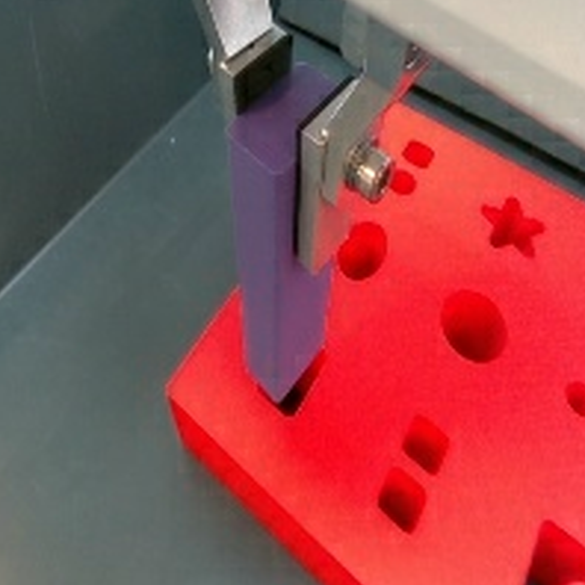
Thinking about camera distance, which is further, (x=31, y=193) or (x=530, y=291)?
(x=31, y=193)

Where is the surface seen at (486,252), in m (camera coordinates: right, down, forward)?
(0.114, -0.018, 0.278)

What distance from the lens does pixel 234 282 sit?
0.326 metres

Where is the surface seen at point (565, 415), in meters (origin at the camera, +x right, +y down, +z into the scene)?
(0.134, 0.045, 0.233)

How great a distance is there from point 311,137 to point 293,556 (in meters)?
0.184

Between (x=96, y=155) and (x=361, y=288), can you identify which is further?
(x=96, y=155)

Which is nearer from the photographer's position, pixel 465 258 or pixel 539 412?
pixel 539 412

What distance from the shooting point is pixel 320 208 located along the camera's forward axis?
0.131m

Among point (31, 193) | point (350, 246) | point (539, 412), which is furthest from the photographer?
point (31, 193)

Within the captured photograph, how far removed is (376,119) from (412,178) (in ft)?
0.685

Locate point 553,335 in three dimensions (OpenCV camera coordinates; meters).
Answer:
(0.140, 0.017, 0.254)

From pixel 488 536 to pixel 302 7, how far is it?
38.6 cm

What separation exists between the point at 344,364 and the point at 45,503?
0.585 ft

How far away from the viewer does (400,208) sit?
29.3 cm

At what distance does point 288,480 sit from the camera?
0.214m

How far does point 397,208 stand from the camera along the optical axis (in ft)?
0.961

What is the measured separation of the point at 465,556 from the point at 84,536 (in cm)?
19.5

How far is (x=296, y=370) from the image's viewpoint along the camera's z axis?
0.669ft

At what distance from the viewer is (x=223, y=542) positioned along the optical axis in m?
0.246

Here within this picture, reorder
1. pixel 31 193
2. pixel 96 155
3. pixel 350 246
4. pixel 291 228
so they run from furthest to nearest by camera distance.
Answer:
pixel 96 155, pixel 31 193, pixel 350 246, pixel 291 228

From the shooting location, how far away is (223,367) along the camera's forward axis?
24.0 centimetres

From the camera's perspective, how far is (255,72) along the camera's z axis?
5.12 inches

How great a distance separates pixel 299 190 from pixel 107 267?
0.239 meters
